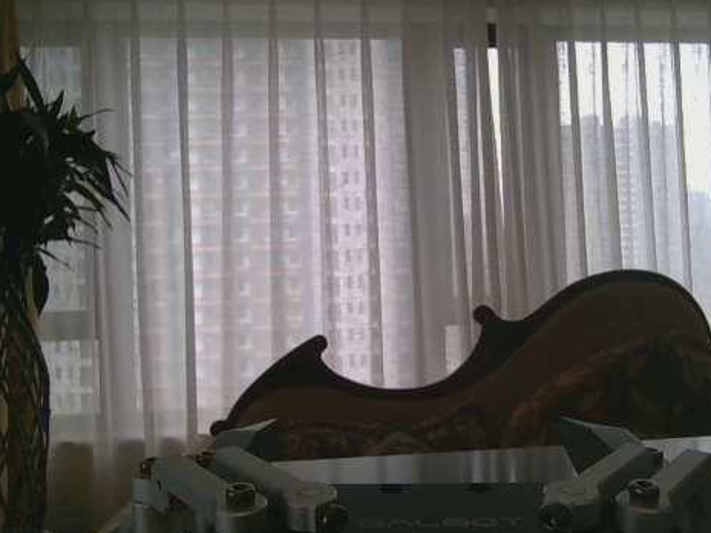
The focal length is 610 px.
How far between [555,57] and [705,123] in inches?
29.69

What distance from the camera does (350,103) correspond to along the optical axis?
8.480 feet

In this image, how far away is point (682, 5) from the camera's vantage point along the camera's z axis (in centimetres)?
270.8

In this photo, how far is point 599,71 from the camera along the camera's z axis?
2.679 m

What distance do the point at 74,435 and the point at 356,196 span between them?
1500 mm

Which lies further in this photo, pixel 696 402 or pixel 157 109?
pixel 157 109

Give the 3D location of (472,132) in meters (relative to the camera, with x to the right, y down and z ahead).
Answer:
(0.507, -0.581, 2.613)

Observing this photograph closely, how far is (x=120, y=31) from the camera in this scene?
2.558 m

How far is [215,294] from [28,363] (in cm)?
81.2

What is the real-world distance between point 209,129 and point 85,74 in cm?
54.5

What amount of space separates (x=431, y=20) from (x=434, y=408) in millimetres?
1710

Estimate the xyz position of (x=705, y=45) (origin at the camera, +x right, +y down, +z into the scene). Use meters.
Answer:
(1.604, -1.017, 2.702)

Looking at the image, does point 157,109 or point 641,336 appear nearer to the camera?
point 641,336

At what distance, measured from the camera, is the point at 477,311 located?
1.980m

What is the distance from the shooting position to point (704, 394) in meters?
1.657

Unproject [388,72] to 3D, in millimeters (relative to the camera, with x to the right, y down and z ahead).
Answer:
(141, -827, 2603)

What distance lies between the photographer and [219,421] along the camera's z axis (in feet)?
6.117

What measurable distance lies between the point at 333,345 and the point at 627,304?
1.146 metres

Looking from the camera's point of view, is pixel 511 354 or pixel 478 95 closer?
pixel 511 354

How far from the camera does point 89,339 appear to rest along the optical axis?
2.476 metres

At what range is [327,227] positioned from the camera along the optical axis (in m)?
2.541
